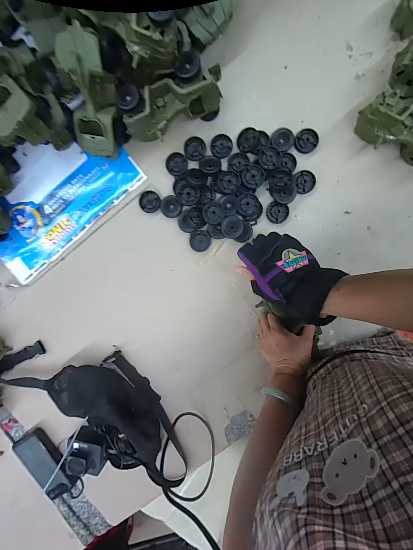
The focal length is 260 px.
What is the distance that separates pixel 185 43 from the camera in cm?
44.4

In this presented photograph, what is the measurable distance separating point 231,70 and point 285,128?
159 millimetres

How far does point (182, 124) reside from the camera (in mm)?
515

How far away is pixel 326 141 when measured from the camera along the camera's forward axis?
0.501m

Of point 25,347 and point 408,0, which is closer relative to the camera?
point 408,0

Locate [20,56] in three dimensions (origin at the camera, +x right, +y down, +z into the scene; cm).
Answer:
(-33.6, -39.4, 46.5)

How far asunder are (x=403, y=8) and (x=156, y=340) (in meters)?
0.757

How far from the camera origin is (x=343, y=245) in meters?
0.521

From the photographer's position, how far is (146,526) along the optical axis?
1339mm

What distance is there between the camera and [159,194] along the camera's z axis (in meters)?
0.531

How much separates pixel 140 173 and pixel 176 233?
0.145 metres

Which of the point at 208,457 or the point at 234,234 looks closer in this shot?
the point at 234,234

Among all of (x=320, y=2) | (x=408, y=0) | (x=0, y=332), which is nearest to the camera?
(x=408, y=0)

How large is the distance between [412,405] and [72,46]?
0.604 meters

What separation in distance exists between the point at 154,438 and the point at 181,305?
0.285m

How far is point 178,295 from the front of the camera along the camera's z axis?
0.550 m

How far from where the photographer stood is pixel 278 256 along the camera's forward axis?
0.428 meters

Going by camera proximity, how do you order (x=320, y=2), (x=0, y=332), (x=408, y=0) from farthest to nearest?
(x=0, y=332) → (x=320, y=2) → (x=408, y=0)

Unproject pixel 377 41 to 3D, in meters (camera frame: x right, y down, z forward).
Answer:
(0.326, -0.445, 0.489)

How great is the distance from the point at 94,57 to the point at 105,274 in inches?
14.69

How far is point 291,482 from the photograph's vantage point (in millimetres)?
218

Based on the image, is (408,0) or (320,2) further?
(320,2)

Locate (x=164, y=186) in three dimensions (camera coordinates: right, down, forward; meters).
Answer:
(-0.086, -0.182, 0.527)
